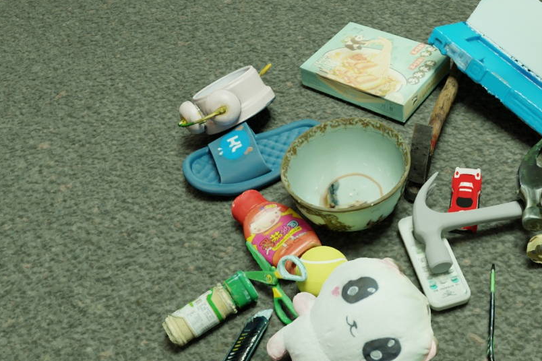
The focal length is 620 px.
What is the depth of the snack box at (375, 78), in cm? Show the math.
Edge pixels: (300, 72), (449, 61)
Physical span ≈ 23.6 cm
Span in the image = √((449 - 300)² + (72 - 61)²) = 149 px
Distance = focal length × physical span / span in the image = 620 × 23.6 / 149 = 98.2 cm
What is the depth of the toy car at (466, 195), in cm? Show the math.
Edge pixels: (467, 168), (461, 230)
Physical span ≈ 8.0 cm
Span in the image = √((467 - 461)² + (230 - 168)²) = 62 px
Distance = focal length × physical span / span in the image = 620 × 8.0 / 62 = 80.0 cm
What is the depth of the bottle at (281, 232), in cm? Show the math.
Edge pixels: (240, 194), (300, 256)
Physical span ≈ 11.0 cm
Span in the image = √((300 - 240)² + (256 - 194)²) = 86 px
Distance = focal length × physical span / span in the image = 620 × 11.0 / 86 = 79.3 cm
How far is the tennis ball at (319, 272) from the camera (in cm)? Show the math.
Edge pixels: (335, 248), (299, 290)
Physical span ≈ 6.4 cm
Span in the image = √((335 - 299)² + (290 - 248)²) = 55 px
Distance = focal length × physical span / span in the image = 620 × 6.4 / 55 = 72.1 cm
